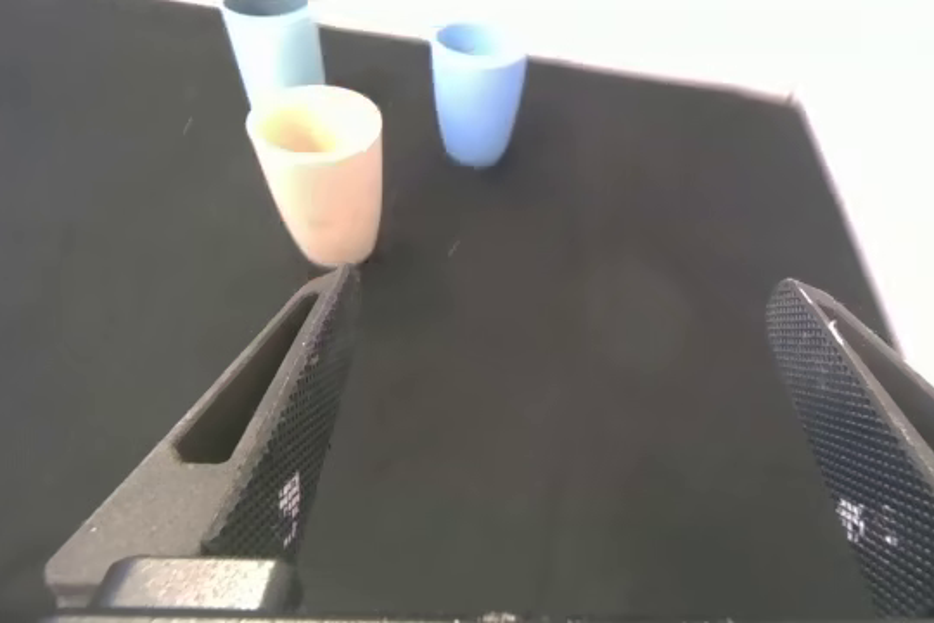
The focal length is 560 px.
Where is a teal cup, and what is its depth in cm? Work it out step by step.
Location: (274, 40)
Endpoints: (235, 53), (317, 28)
Size in the image = √((317 - 235)² + (53 - 28)²) = 86 px
Physical size ≈ 6.8 cm
Depth = focal length · physical size / size in the image = 560 · 6.8 / 86 = 44.3 cm
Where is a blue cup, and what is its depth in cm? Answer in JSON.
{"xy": [478, 90], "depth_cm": 43.1}
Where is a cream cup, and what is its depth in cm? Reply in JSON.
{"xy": [322, 170], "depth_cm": 33.0}
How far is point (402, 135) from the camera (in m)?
0.52
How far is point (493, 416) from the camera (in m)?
0.34
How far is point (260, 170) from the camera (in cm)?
46.4
